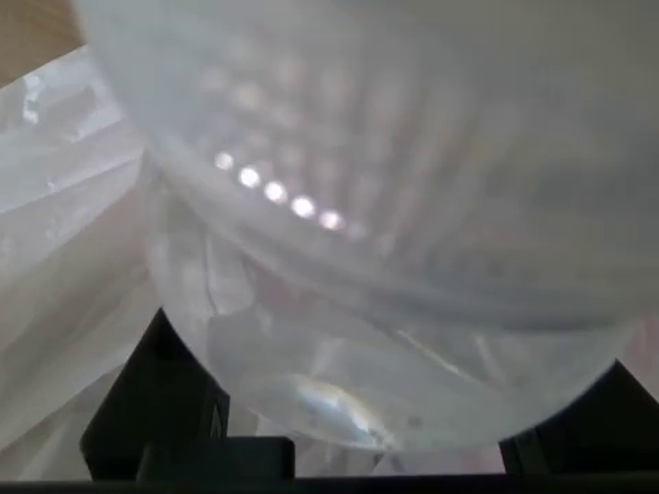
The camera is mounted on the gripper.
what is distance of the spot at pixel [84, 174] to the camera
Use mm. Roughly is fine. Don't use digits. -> One hundred seventy-one millimetres
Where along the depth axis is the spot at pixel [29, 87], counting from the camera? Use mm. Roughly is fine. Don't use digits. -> One hundred fifty-eight millimetres
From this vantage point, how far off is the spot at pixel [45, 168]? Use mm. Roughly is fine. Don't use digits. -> One hundred sixty-two millimetres
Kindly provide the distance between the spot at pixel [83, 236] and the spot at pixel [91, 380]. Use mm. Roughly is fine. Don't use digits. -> Sixty millimetres
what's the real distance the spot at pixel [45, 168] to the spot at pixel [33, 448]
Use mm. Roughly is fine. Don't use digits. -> One hundred ten millimetres
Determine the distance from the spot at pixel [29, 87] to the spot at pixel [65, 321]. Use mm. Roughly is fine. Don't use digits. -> Ninety-five millimetres
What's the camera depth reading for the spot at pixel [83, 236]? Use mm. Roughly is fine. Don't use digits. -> One hundred eighty-one millimetres
